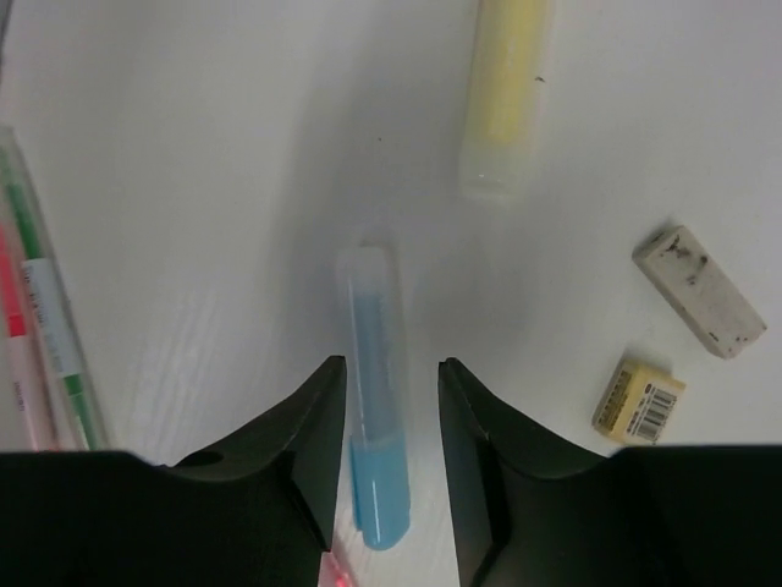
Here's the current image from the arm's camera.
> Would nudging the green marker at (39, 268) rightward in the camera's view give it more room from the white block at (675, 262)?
no
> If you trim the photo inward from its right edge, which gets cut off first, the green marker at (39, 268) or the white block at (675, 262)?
the white block
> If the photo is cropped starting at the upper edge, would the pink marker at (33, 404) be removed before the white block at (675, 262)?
no
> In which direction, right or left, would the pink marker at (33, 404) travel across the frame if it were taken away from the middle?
left
